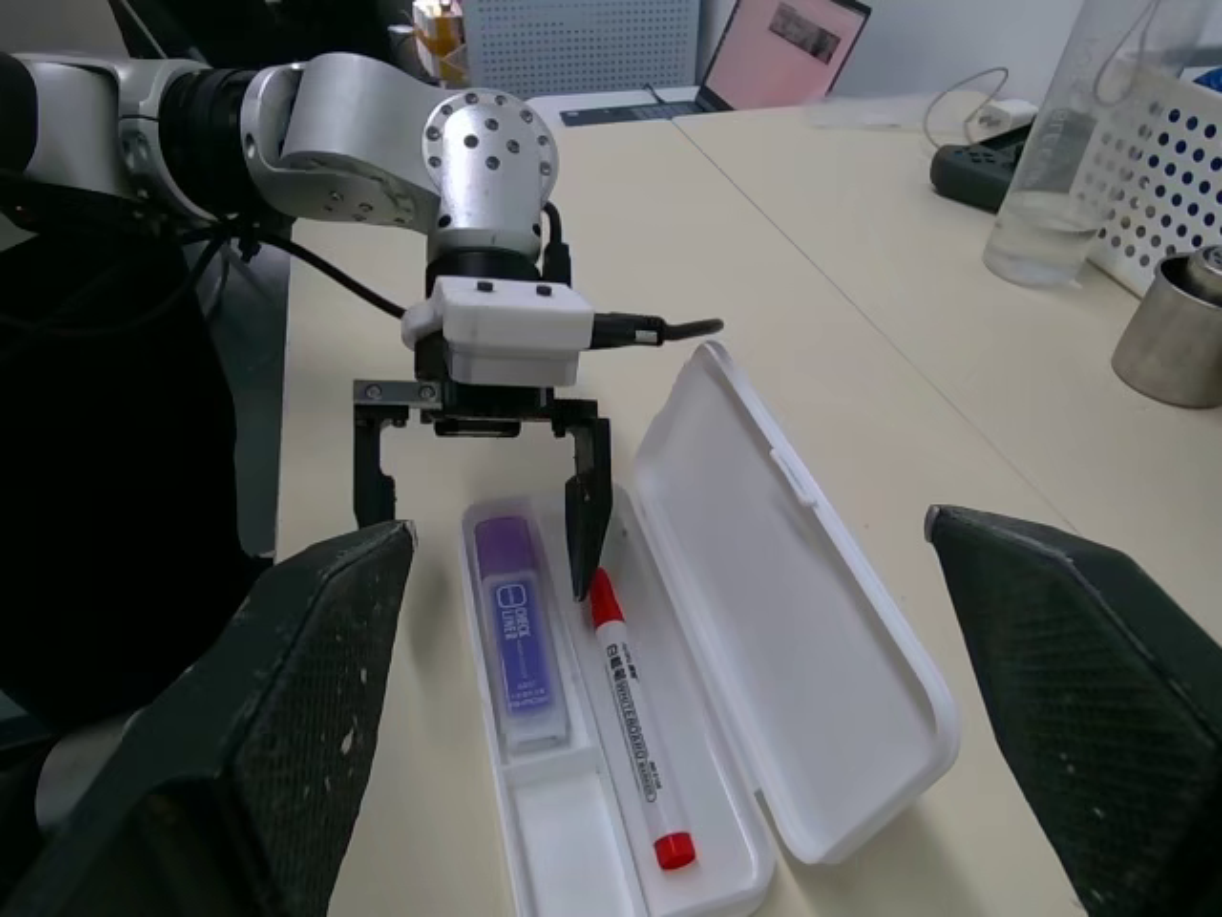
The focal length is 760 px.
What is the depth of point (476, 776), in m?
0.276
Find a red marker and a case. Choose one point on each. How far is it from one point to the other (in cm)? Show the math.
Red marker: pixel (659, 793), depth ≈ 26.7 cm
Case: pixel (799, 698), depth ≈ 25.4 cm
Difference across the image ≈ 6.0 cm
Depth difference = 26.7 - 25.4 = 1.3 cm
Distance = √(difference across the image² + depth difference²) = √(6.0² + 1.3²) = 6.1 cm
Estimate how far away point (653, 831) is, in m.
0.258
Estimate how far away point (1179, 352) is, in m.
0.422
